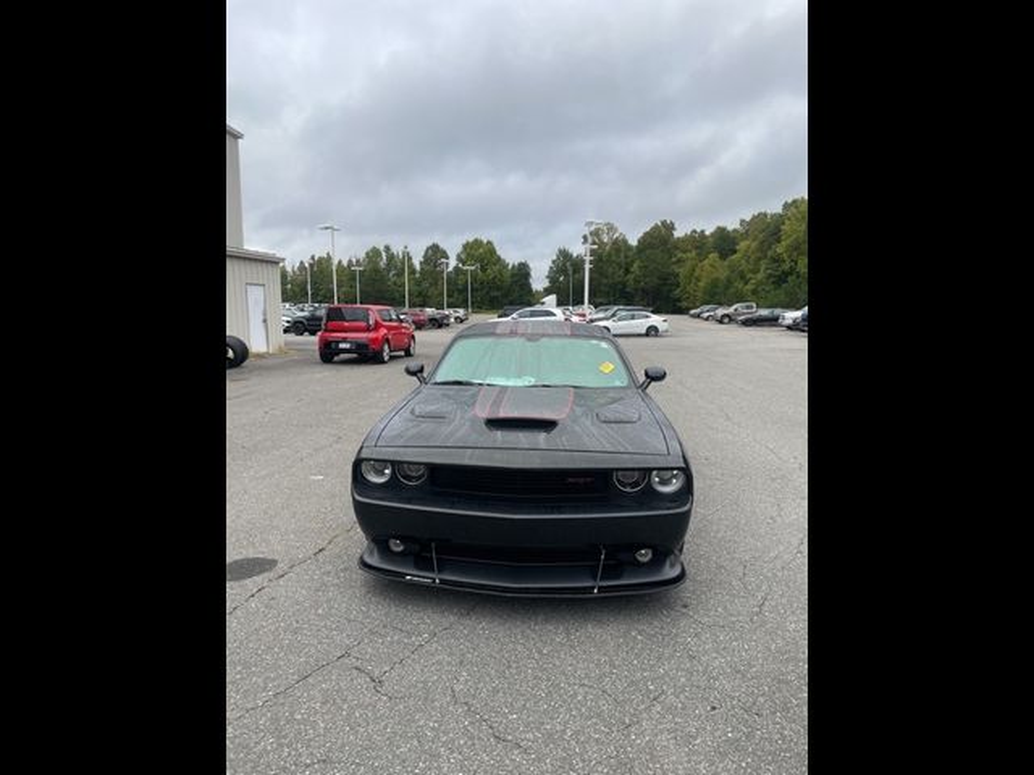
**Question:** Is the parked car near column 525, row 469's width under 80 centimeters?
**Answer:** no

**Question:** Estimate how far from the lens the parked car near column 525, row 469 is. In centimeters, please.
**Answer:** 344.2 centimeters

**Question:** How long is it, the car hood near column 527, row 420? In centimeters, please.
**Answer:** 167.1 centimeters

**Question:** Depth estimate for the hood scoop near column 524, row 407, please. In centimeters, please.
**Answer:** 416.6 centimeters

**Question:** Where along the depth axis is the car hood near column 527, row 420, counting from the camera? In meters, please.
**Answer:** 3.936 meters

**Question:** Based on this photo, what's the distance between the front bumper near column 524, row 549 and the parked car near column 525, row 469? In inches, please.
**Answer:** 16.9 inches

